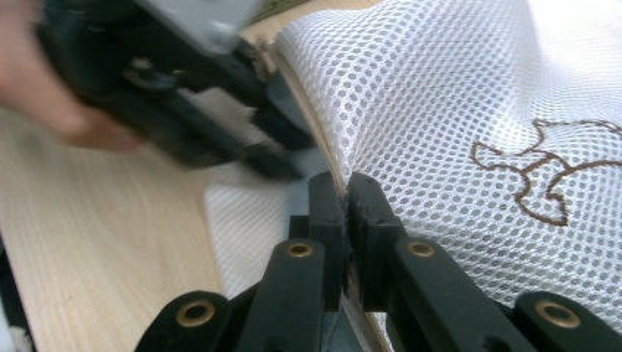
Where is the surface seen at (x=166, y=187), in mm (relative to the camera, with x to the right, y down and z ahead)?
(-94, 7, 208)

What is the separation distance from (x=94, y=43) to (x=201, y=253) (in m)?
0.122

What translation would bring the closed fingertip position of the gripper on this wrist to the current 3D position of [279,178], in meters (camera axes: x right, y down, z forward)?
(-0.029, -0.005, 0.092)

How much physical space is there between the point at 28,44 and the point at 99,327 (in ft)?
0.468

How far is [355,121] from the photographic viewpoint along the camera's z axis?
0.383 feet

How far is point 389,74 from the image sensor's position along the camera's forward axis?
137 millimetres

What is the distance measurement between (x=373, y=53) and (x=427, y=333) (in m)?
0.111

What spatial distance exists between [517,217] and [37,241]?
25.2 cm

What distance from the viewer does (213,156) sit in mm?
159

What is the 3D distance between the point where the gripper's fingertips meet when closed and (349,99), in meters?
0.035

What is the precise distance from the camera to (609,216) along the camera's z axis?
0.431ft

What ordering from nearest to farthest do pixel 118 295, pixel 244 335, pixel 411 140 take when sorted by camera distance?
pixel 244 335 < pixel 411 140 < pixel 118 295

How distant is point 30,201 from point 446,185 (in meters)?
0.240

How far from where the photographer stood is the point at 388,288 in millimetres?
75

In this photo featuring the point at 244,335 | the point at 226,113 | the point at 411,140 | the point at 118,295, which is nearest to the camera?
the point at 244,335

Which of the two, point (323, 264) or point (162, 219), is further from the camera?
point (162, 219)

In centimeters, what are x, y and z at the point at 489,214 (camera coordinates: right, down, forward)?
(7.0, 1.5, 12.5)

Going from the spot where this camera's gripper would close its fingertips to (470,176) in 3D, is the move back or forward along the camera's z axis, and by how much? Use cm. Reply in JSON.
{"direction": "forward", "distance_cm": 2.6}

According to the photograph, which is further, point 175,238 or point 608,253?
point 175,238

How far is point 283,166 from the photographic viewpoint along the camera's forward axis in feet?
0.652

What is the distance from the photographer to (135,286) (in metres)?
0.182

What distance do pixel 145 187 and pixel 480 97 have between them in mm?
209

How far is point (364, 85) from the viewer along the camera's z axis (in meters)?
0.124

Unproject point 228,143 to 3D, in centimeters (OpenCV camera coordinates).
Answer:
(-4.1, -1.6, 15.9)

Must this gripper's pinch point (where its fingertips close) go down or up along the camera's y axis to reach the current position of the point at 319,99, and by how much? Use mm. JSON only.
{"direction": "up", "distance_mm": 34}

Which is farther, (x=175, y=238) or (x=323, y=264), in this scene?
(x=175, y=238)

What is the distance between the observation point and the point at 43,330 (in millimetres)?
169
